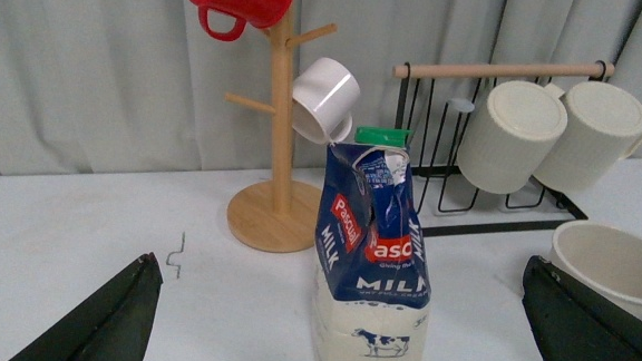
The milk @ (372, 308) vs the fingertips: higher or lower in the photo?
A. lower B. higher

A

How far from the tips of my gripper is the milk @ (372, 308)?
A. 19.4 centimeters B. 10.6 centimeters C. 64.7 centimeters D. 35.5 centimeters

A

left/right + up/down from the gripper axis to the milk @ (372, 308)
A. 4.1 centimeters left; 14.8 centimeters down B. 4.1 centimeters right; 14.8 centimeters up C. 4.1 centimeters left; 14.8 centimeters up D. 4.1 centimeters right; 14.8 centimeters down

D

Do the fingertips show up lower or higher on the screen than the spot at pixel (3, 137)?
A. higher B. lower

B

